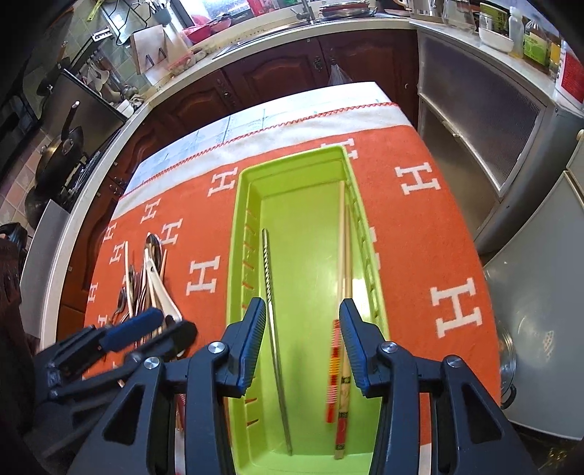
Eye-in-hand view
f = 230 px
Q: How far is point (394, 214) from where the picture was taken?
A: 8 inches
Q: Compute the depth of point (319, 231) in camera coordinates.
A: 9 inches
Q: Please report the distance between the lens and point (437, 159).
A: 30 inches
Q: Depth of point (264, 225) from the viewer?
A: 10 inches
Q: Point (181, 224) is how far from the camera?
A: 12 inches
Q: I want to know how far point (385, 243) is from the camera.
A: 8 inches
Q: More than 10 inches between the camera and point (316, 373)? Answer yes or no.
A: No
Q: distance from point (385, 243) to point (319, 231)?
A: 3 inches
